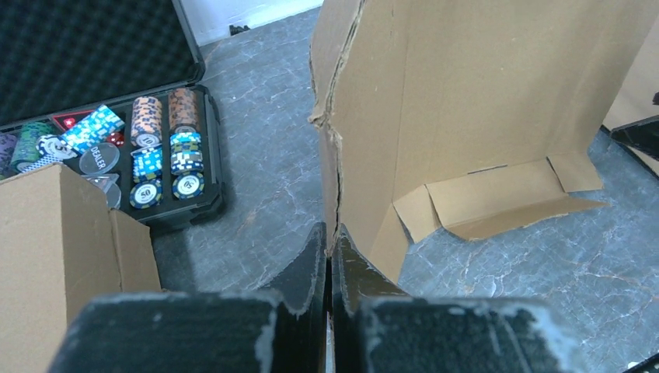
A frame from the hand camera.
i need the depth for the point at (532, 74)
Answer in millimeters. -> 349 millimeters
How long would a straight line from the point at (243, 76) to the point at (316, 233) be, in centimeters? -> 51.4 centimeters
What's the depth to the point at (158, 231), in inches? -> 17.0 inches
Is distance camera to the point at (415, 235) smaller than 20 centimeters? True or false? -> False
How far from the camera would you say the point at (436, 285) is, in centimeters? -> 39.4 centimeters
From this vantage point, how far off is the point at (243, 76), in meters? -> 0.571 meters
